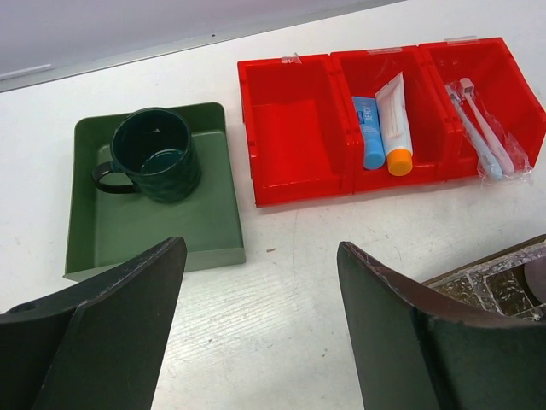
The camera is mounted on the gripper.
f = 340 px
[request] To center the gripper on the dark green mug at x=152, y=149, go left or right?
[reply] left
[request] Is the blue toothpaste tube at x=364, y=106 leftward or rightward of the gripper?
[reply] right
[request] how far is the red three-compartment bin at x=304, y=136 away from the gripper tips
[reply] approx. 34.0 cm
[request] How far to go forward till I'm level with the dark green mug at x=152, y=149?
[reply] approx. 24.9 cm
[request] Relative to the hand, does the green square box at x=113, y=228 fall on the left or right?
[reply] left
[request] How should I move, left or right, to get my gripper in line with the orange cap at x=398, y=158?
[reply] right
